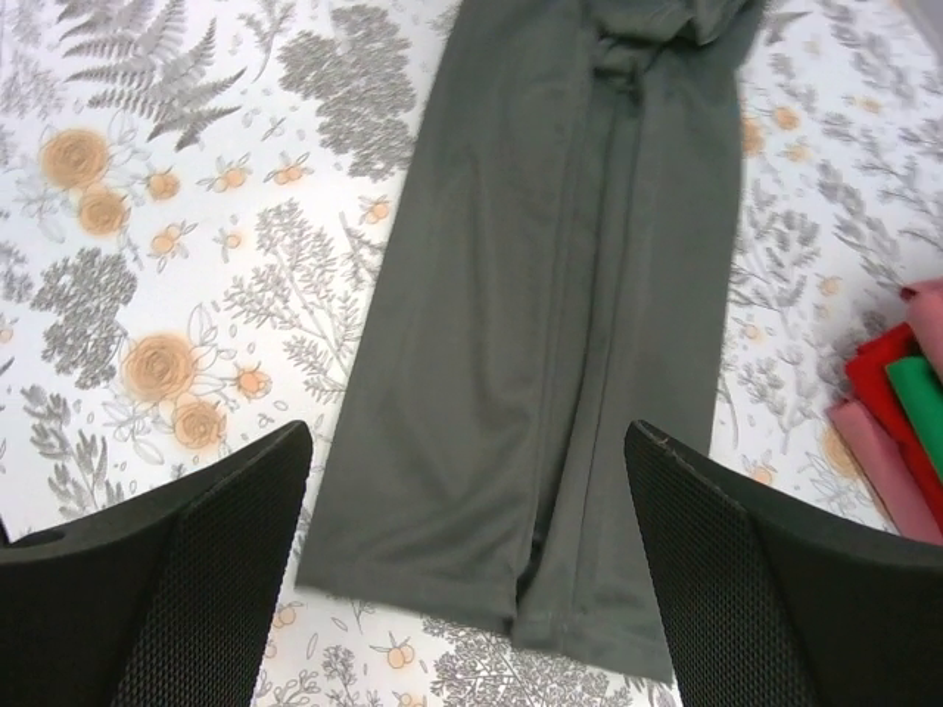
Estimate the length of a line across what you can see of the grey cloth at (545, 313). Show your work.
Actual span ~ 22.3 cm
Edges: (377, 286), (721, 342)
Span in the image = sqrt((721 - 377)**2 + (342 - 286)**2) = 349 px
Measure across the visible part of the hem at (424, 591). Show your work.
Actual span ~ 11.8 cm
Edges: (313, 565), (514, 612)
Span in the image = sqrt((514 - 313)**2 + (612 - 565)**2) = 206 px
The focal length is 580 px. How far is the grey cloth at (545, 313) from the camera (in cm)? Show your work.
Depth = focal length * actual span / span in the image = 580 * 22.3 / 349 = 37.1 cm
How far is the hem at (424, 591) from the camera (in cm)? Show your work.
Depth = focal length * actual span / span in the image = 580 * 11.8 / 206 = 33.2 cm
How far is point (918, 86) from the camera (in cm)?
42.6
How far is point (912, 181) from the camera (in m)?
0.410
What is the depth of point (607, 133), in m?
0.392
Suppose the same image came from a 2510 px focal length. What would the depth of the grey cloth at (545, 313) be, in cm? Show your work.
Depth = focal length * actual span / span in the image = 2510 * 22.3 / 349 = 160.4 cm
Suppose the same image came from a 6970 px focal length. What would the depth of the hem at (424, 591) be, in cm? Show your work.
Depth = focal length * actual span / span in the image = 6970 * 11.8 / 206 = 399.3 cm
